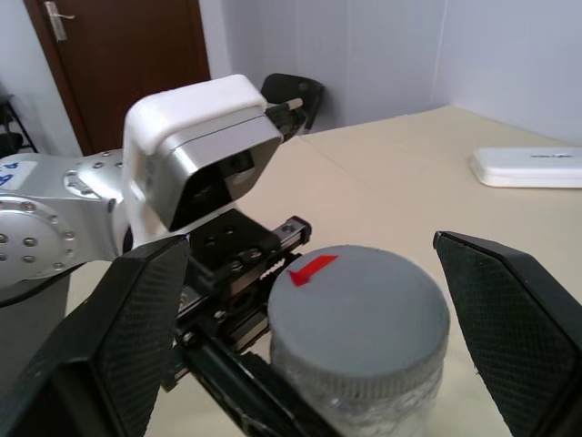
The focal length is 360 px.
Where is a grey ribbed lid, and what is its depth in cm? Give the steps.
Position in the image: (360, 331)
Edge pixels: (270, 322), (448, 322)
Apparent size = 448 - 270 = 178 px
Actual size ≈ 4.9 cm
Distance from the camera = focal length * actual size / apparent size = 360 * 4.9 / 178 = 9.9 cm
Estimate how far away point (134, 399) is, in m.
0.065
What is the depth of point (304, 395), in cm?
9.5
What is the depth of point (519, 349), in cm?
6.7
